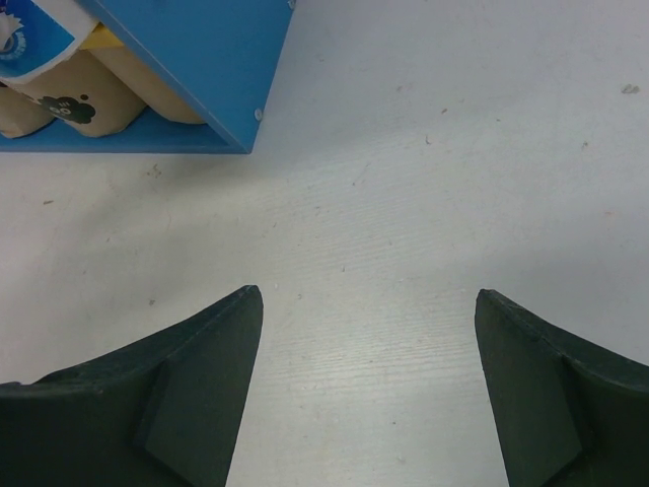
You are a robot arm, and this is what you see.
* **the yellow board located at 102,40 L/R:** left
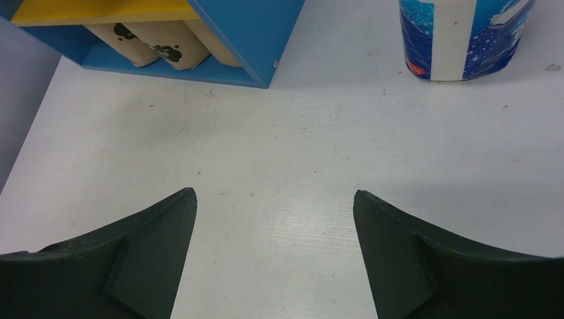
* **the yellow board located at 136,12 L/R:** left
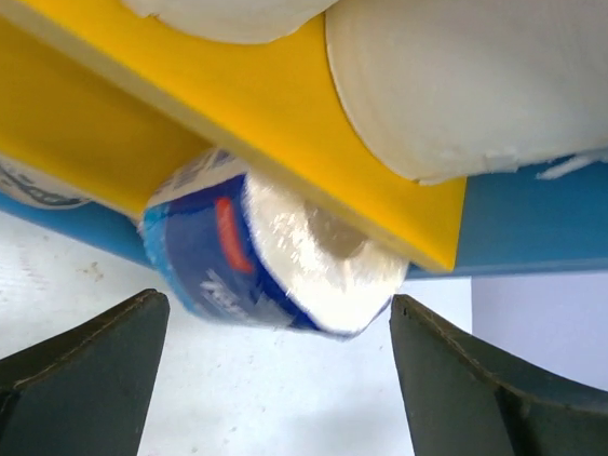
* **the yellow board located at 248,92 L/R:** left
